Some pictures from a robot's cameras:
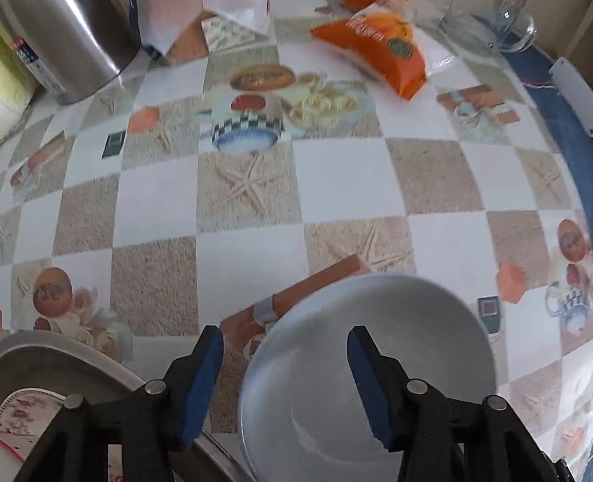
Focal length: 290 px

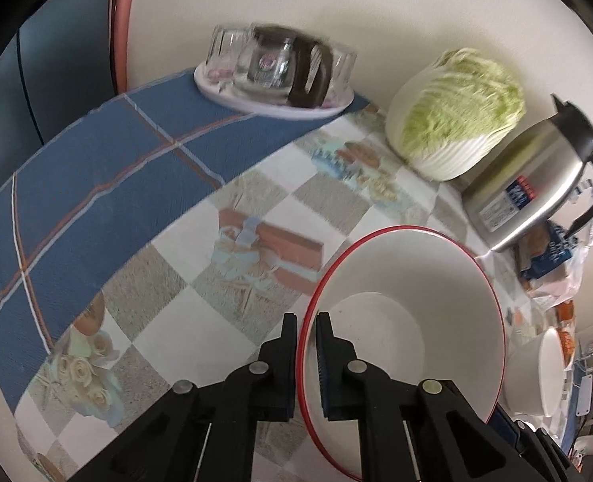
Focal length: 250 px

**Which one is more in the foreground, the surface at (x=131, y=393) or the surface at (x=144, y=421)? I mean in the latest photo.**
surface at (x=144, y=421)

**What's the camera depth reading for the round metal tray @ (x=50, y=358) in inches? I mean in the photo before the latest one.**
3.6

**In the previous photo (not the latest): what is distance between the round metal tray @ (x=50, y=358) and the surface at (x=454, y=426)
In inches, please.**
6.7

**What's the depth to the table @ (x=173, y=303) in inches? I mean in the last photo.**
6.0

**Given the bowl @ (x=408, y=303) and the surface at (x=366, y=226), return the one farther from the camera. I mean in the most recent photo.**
surface at (x=366, y=226)

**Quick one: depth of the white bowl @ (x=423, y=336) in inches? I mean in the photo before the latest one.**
4.7

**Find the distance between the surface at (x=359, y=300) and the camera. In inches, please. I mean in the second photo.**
5.4

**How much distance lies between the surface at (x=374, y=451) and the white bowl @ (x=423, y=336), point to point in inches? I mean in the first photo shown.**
2.7

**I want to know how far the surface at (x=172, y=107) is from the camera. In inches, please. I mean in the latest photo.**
10.4

